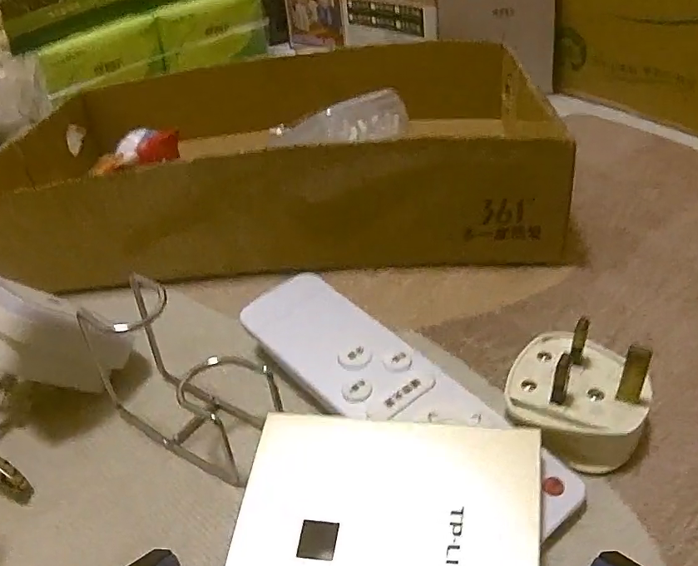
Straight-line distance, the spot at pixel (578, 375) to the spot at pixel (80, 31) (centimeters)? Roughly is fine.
64
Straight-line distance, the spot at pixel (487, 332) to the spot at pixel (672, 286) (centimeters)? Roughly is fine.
10
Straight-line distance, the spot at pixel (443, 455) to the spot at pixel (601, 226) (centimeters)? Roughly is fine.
20
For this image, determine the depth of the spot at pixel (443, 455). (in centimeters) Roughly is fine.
18
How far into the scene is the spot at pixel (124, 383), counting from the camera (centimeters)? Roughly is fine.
25
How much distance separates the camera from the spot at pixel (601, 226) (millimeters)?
320
